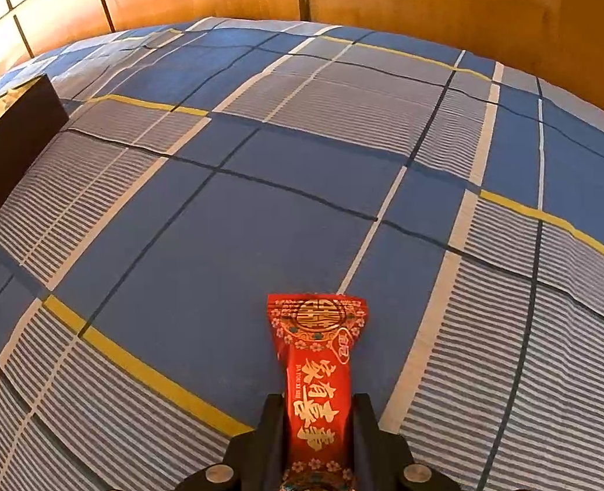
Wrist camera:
The extra depth of the spot at (x=277, y=269) over the spot at (x=387, y=362) is 2.8 centimetres.
The Euclidean distance from the spot at (x=505, y=243) to the spot at (x=131, y=447) measures 18.4 centimetres.
From the spot at (x=387, y=362) to the spot at (x=448, y=41) it is 36.2 centimetres.
